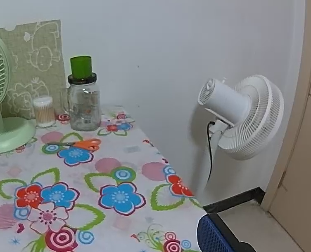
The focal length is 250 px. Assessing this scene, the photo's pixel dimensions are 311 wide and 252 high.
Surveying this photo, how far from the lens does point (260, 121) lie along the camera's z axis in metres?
0.71

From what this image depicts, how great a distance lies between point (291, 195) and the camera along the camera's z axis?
1.21 meters

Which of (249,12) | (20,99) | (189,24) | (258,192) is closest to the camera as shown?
(20,99)

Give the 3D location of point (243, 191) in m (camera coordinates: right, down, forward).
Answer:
(0.520, 0.355, 1.371)

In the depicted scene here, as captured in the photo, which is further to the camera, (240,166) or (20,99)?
(240,166)

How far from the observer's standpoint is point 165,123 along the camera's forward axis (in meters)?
0.92

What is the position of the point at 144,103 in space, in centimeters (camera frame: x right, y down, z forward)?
(-3.6, -7.3, 84.2)

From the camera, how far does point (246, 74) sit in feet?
3.22

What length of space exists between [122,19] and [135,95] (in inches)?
9.82

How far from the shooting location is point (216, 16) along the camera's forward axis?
81.6 centimetres

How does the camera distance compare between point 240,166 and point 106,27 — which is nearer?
point 106,27

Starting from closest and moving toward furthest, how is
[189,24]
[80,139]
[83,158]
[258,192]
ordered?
[83,158]
[80,139]
[189,24]
[258,192]

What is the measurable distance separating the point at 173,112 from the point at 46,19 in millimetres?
525

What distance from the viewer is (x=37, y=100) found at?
2.047 ft

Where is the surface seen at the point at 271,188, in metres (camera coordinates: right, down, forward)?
(0.691, 0.339, 1.341)

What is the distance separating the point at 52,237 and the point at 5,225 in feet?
0.29

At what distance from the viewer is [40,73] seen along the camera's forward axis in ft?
2.15

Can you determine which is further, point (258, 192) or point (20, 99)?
point (258, 192)

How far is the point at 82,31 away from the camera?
0.66 meters

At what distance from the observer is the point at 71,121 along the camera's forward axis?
0.62 m

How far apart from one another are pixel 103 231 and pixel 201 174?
32.10 inches

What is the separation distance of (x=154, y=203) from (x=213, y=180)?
2.742 feet

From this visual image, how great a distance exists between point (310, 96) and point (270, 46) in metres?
0.32
